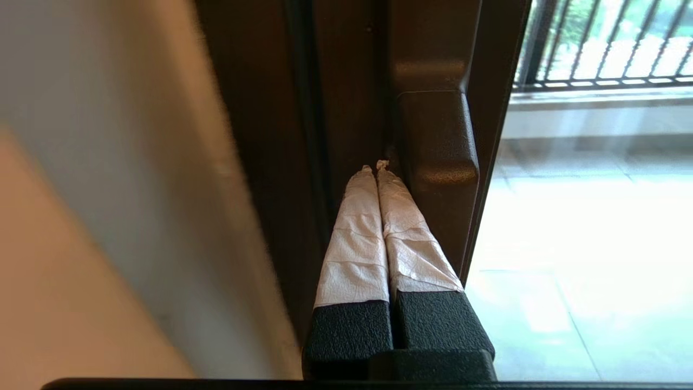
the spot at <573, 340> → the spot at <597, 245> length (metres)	0.46
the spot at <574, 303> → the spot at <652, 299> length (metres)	0.26
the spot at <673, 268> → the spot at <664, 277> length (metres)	0.06
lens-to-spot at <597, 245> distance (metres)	1.38
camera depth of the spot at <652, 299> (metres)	1.19
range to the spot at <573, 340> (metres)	1.12
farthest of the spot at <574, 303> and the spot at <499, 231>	spot at <499, 231>
